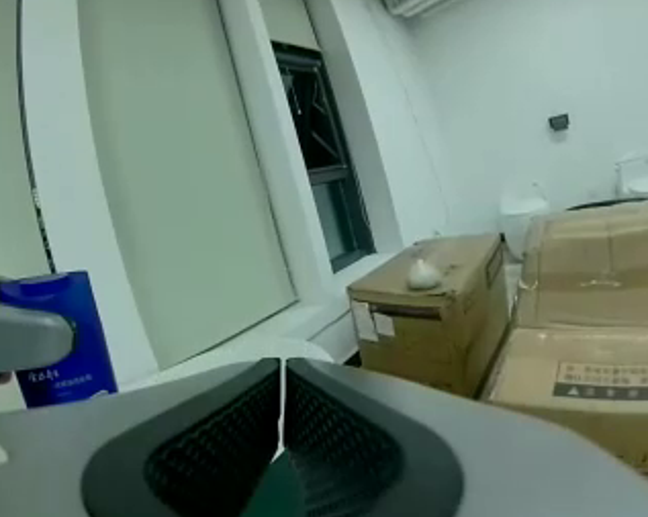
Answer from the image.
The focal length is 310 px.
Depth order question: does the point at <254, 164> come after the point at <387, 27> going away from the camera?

No.

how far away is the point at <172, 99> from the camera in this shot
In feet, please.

~3.5ft.

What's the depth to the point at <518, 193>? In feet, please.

~7.9ft.

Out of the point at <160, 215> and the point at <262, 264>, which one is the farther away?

The point at <262, 264>.

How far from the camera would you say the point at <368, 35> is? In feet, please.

~6.2ft.

